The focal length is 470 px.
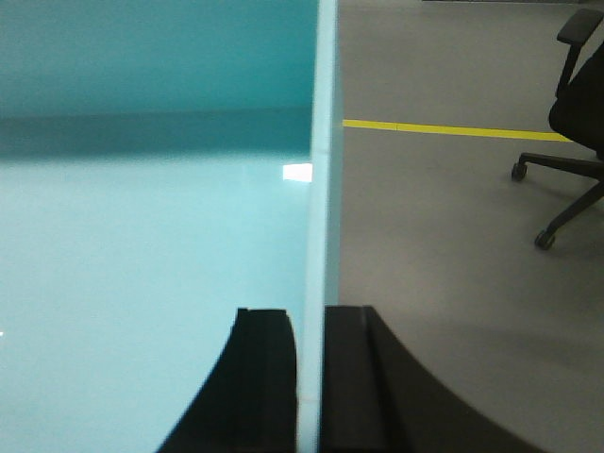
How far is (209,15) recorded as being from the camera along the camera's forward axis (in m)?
0.23

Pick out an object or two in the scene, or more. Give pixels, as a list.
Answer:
- bin (152, 245)

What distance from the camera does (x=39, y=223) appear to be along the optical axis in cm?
22.3

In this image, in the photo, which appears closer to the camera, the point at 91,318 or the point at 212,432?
the point at 212,432

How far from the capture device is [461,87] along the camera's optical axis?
2158 millimetres

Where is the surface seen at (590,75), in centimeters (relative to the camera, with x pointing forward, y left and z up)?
(133.5, -81.9, 38.4)

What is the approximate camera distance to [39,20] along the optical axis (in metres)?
0.23

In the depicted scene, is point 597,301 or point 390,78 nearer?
point 597,301

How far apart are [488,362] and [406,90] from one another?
1.33 meters

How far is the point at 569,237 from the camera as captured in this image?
1562 mm

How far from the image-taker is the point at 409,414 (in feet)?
0.23

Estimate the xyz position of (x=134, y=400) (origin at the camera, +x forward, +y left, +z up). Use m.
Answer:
(0.207, 0.073, -0.084)

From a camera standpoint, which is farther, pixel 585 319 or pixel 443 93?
pixel 443 93

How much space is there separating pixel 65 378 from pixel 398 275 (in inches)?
53.33

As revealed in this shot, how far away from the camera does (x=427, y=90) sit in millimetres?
2169

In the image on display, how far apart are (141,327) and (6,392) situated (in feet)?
0.21

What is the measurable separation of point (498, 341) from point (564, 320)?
8.37 inches

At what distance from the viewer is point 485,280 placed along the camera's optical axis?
1.46 m
